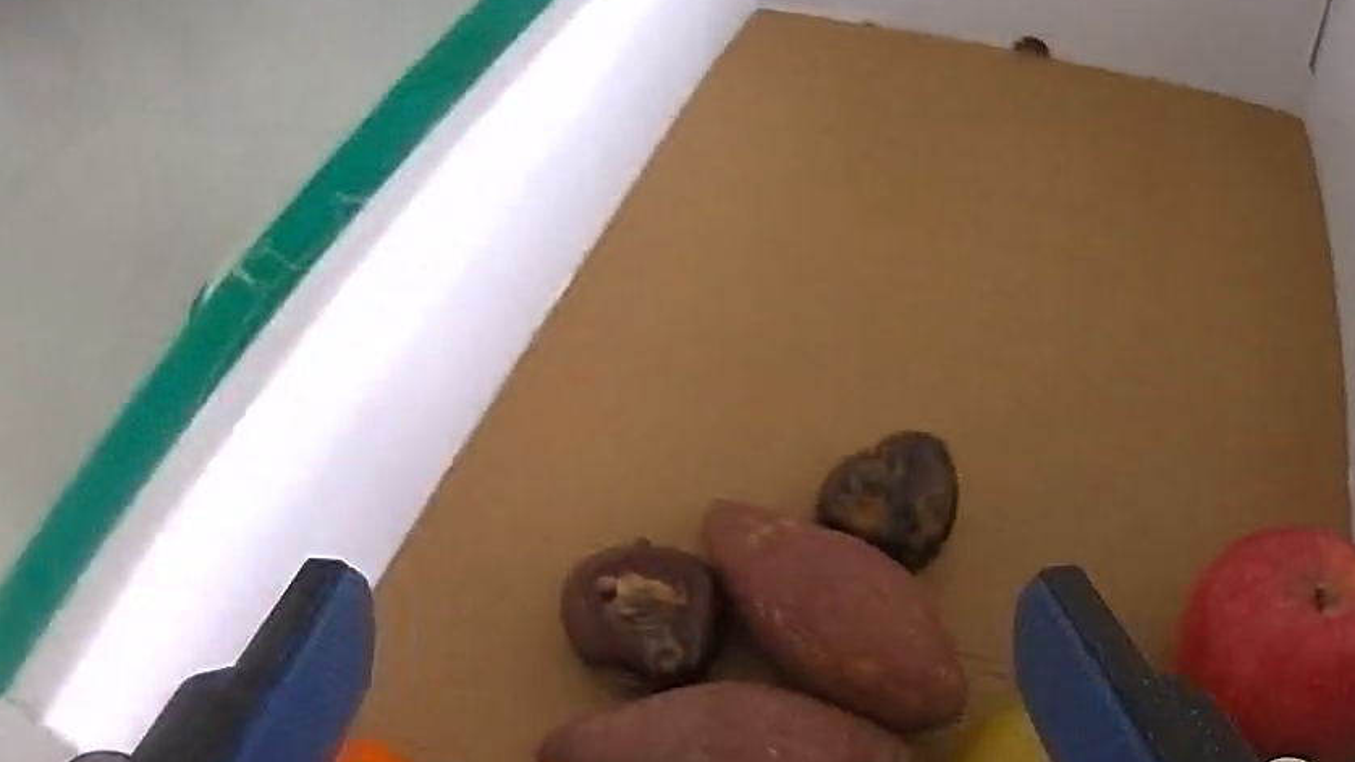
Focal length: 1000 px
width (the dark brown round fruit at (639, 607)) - 0.044 m
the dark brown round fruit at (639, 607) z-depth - 0.256 m
